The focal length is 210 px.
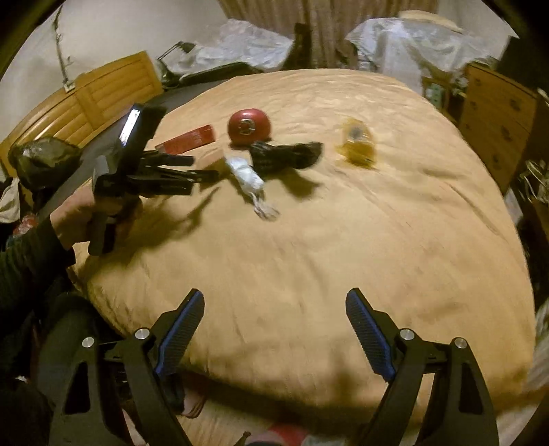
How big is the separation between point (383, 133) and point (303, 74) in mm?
794

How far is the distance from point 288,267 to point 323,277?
33 millimetres

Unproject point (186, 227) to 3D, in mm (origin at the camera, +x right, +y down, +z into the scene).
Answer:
(-109, -6, 243)

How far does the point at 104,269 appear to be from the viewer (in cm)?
22.3

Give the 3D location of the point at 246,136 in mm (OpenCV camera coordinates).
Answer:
(-47, -160, 325)

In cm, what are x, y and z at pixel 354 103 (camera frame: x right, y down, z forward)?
(22.0, -35.6, 47.2)

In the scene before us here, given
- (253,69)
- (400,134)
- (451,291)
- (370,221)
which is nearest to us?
(451,291)

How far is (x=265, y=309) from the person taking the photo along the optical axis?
6.56 inches

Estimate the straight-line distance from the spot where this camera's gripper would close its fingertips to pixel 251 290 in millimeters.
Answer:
57

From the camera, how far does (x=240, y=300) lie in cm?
17.5

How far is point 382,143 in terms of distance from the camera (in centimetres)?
31.1

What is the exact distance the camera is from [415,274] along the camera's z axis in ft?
0.528

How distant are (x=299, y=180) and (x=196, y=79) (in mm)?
1665

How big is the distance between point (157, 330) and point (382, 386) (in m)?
0.159

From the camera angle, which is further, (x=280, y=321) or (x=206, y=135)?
(x=206, y=135)

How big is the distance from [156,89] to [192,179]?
1.802m

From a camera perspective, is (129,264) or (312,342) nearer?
(312,342)

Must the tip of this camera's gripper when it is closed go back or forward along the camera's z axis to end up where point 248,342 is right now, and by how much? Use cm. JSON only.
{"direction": "forward", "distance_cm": 2.3}

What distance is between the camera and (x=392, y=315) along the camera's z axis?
0.144 m

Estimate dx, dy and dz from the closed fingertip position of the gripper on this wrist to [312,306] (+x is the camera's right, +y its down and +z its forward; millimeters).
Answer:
(30, 24, 34)

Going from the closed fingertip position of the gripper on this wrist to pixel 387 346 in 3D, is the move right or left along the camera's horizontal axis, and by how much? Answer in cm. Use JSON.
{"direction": "right", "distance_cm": 4.4}

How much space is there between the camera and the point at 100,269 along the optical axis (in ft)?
0.740

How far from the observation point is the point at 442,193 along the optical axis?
0.216 metres

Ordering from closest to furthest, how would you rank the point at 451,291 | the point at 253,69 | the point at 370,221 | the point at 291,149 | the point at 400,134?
the point at 451,291 < the point at 370,221 < the point at 291,149 < the point at 400,134 < the point at 253,69

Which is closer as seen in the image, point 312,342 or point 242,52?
point 312,342

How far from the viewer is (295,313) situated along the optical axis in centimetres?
16.1

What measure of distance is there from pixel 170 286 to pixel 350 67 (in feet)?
7.701
